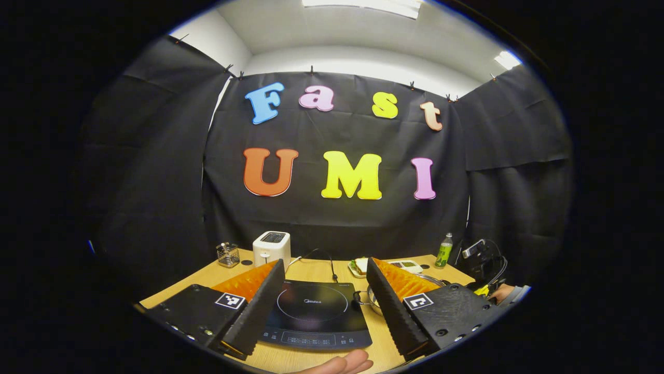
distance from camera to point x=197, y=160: 27.7 inches
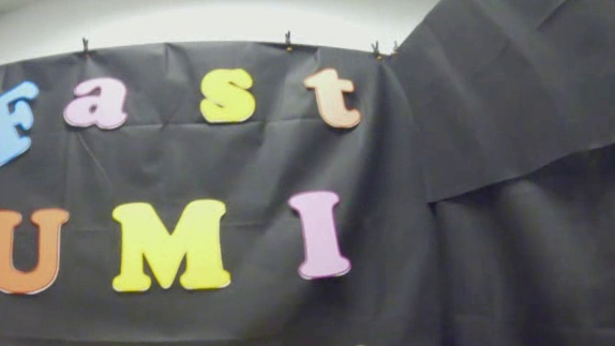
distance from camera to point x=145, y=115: 42.5 inches
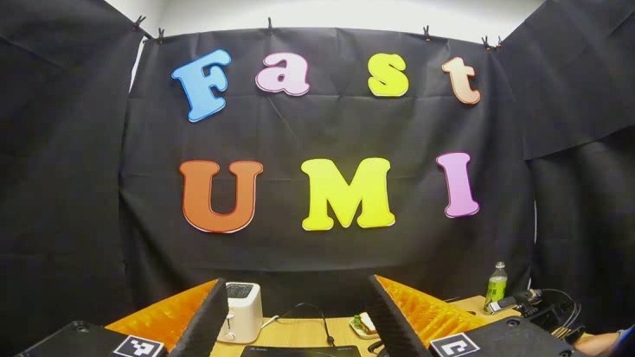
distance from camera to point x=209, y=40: 44.1 inches
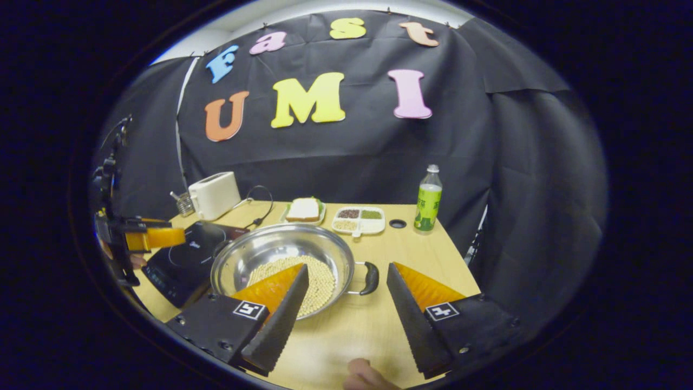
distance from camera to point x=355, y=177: 29.6 inches
